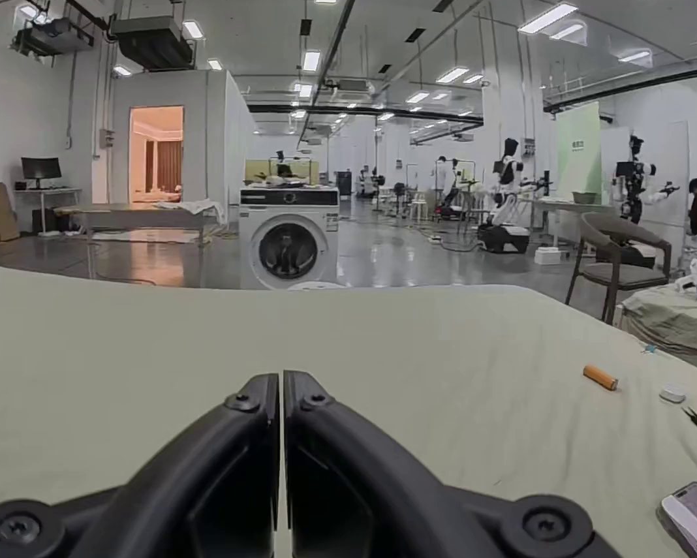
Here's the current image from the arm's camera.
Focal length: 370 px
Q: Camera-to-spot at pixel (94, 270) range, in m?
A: It's about 2.10 m away.
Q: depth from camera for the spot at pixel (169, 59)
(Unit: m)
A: That's 5.26 m.
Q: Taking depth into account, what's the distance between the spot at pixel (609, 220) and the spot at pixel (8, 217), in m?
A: Best guess: 7.01 m.
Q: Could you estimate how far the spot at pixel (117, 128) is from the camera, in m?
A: Close to 5.78 m.
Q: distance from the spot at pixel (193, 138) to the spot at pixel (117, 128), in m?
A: I'd say 1.60 m.
